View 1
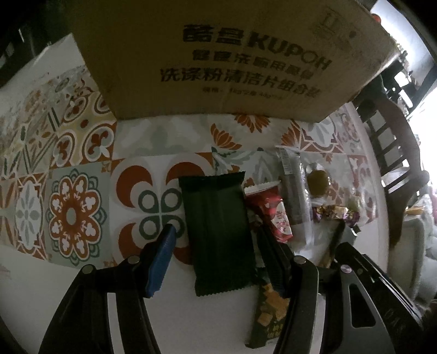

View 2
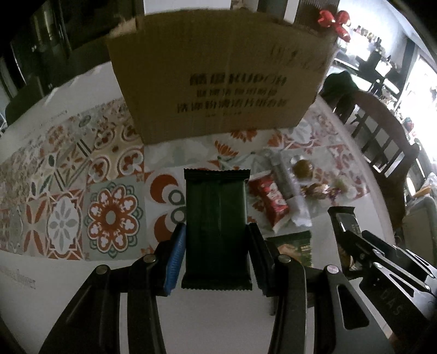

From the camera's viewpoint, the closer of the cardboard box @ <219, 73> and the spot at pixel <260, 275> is the spot at pixel <260, 275>.
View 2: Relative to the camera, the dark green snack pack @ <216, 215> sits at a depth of 11.9 centimeters.
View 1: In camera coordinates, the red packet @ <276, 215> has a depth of 11.9 centimeters.
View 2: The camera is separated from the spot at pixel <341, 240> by 12.3 centimeters.
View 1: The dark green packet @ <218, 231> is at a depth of 11.9 centimeters.
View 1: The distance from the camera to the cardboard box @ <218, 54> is 8.1 centimeters.
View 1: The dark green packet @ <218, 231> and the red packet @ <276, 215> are 4.4 centimeters apart.
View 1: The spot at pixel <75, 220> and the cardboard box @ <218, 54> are 17.4 centimeters apart.
